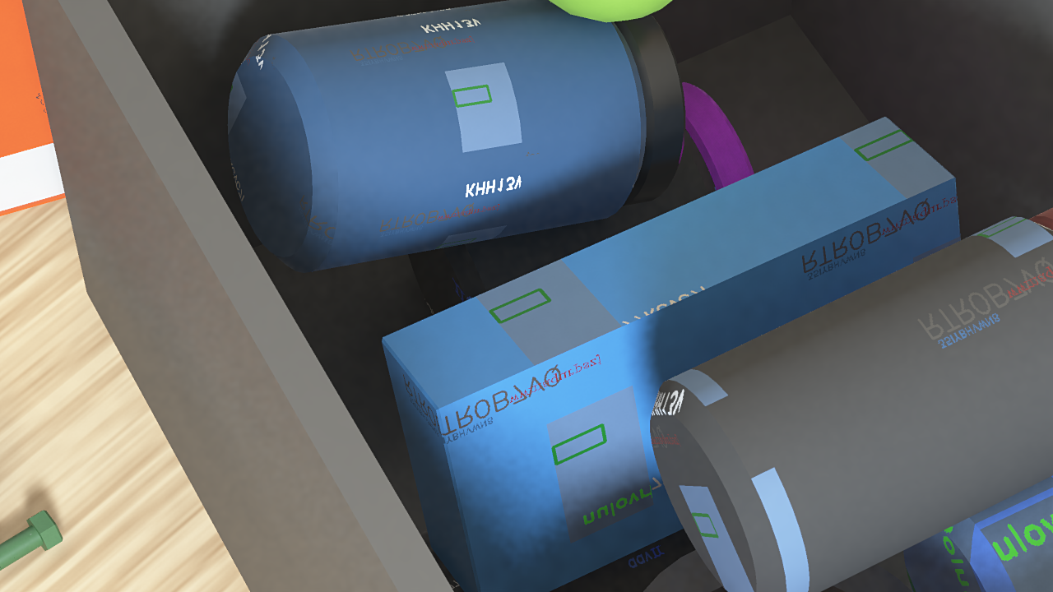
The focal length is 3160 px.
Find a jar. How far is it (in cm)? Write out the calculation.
Pixel: (449, 129)
Endpoints: (231, 163), (681, 82)
Size in pixels = sqrt((681 - 231)^2 + (163 - 82)^2) = 457 px
Physical size ≈ 14.8 cm
Depth = focal length * physical size / size in pixels = 3160 * 14.8 / 457 = 102.3 cm
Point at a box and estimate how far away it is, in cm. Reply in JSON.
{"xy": [619, 322], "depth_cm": 93.5}
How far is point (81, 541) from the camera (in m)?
1.087
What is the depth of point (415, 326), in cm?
94.9
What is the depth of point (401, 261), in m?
1.145
